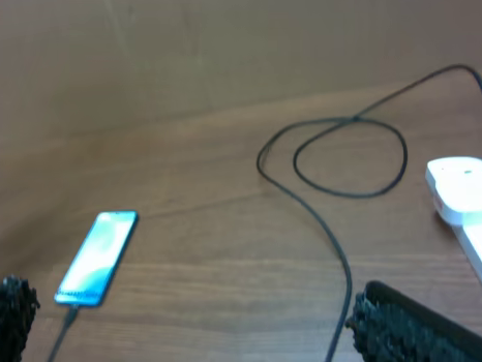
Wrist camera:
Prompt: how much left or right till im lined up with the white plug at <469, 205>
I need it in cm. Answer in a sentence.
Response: Compared with the fingertips, the white plug at <469, 205> sits off to the side by 26.8 cm right.

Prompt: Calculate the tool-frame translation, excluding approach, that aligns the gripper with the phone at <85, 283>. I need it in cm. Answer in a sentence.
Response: To line the gripper up with the phone at <85, 283> in its own frame, it should move 15.6 cm left and 25.3 cm down.

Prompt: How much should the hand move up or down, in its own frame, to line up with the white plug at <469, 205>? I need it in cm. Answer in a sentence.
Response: For the arm to point straight at the white plug at <469, 205>, its up/down shift in the end effector's frame is 9.4 cm down.

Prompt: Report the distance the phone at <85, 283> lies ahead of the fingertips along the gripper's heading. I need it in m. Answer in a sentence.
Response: Moving straight along its axis, the tool tip reaches the level of the phone at <85, 283> after 0.279 m.

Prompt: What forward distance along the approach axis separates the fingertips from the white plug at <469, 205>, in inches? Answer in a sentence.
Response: The gripper's remaining advance to be level with the white plug at <469, 205> is 8.6 in.

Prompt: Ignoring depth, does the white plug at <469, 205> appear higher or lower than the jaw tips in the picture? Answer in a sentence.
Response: In the picture, the white plug at <469, 205> appears higher than the jaw tips.

